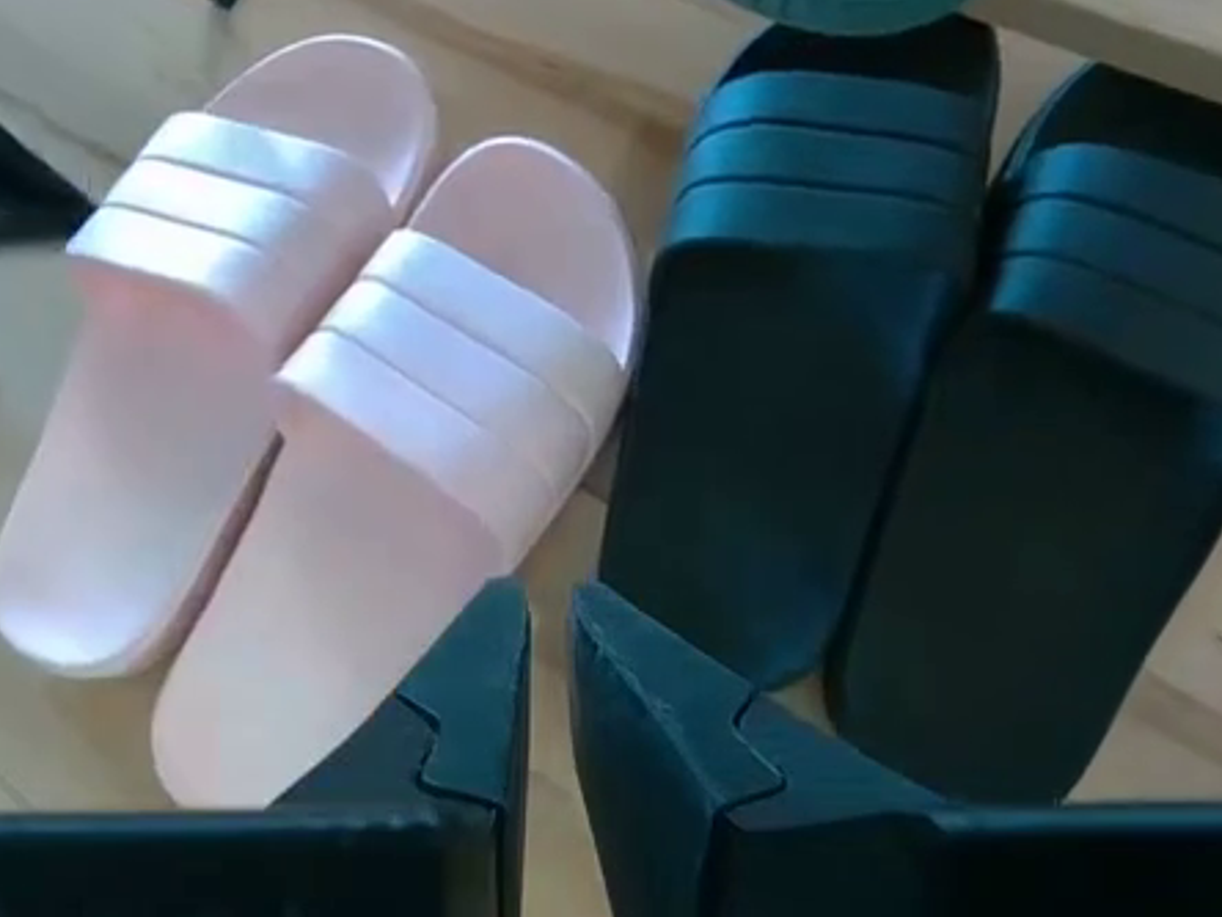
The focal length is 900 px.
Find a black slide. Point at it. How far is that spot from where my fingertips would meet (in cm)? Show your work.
Where the fingertips would meet: pixel (566, 622), depth ~ 10.9 cm
Black slide: pixel (810, 276), depth ~ 25.4 cm
Forward = object depth - fingertip depth = 25.4 - 10.9 = 14.5 cm
Right of the fingertips ~ 8.3 cm
Down from the fingertips ~ -7.3 cm
Distance = sqrt(forward**2 + right**2 + down**2) = sqrt(14.5**2 + 8.3**2 + (-7.3)**2) = 18.2 cm
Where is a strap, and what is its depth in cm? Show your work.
Position in the image: (854, 106)
Edge pixels: (704, 108), (990, 119)
Apparent size = sqrt((990 - 704)**2 + (119 - 108)**2) = 286 px
True size ~ 8.3 cm
Depth = focal length * true size / apparent size = 900 * 8.3 / 286 = 26.1 cm
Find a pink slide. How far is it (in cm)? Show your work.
Position in the image: (268, 191)
Edge pixels: (17, 648), (340, 37)
Apparent size = sqrt((340 - 17)**2 + (648 - 37)**2) = 691 px
True size ~ 25.1 cm
Depth = focal length * true size / apparent size = 900 * 25.1 / 691 = 32.7 cm
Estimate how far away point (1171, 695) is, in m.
0.27
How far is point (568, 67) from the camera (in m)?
0.33
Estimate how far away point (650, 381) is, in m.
0.27
